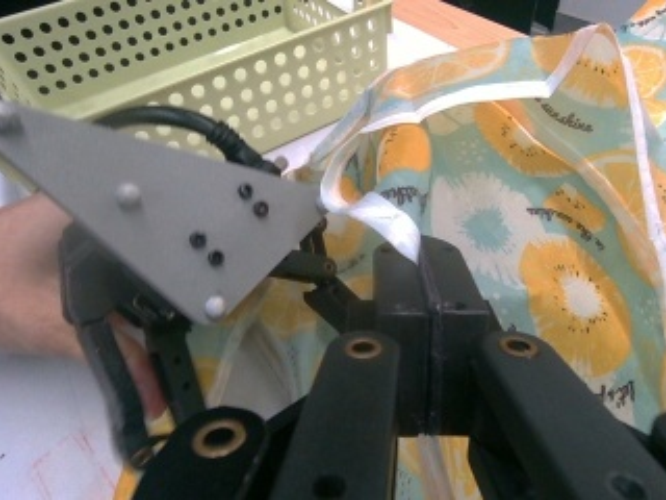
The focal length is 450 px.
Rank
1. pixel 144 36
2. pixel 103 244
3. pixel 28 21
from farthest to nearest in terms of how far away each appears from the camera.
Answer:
pixel 144 36, pixel 28 21, pixel 103 244

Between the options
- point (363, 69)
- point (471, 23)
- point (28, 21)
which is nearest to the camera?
point (363, 69)

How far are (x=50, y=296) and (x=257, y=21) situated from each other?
411 millimetres

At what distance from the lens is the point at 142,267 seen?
0.434 ft

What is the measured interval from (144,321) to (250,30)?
0.412 m

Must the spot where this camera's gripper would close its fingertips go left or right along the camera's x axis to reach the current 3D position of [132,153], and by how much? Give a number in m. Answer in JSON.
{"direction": "left", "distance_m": 0.073}

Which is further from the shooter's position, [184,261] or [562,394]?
[184,261]

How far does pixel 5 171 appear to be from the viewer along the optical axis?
11.31 inches

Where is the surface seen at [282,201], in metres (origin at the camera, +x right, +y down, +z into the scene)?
(-0.017, -0.017, 0.160)

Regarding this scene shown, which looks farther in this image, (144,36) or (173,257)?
(144,36)

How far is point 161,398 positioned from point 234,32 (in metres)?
0.417

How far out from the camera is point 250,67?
30.7 cm

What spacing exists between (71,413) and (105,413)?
0.019m

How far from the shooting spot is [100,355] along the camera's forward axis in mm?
160

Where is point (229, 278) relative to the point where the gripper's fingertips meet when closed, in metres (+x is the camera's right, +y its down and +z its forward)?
(-0.052, 0.003, 0.039)

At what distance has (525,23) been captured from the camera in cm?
134.7

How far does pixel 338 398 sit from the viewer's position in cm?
6.1

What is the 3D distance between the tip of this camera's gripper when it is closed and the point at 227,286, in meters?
0.065

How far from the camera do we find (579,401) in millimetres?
57

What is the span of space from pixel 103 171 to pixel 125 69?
0.395 meters

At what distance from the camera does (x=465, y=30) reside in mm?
493

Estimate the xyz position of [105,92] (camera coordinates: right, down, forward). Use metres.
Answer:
(-0.223, -0.155, 0.464)

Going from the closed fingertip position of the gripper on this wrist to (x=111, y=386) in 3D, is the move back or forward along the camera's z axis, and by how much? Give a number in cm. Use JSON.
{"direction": "forward", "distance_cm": 5.1}

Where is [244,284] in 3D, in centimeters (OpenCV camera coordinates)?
(-2.9, 1.1, 15.3)

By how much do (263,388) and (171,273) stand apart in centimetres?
11.7

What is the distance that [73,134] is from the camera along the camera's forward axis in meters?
0.119

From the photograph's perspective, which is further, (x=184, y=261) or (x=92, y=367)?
(x=92, y=367)
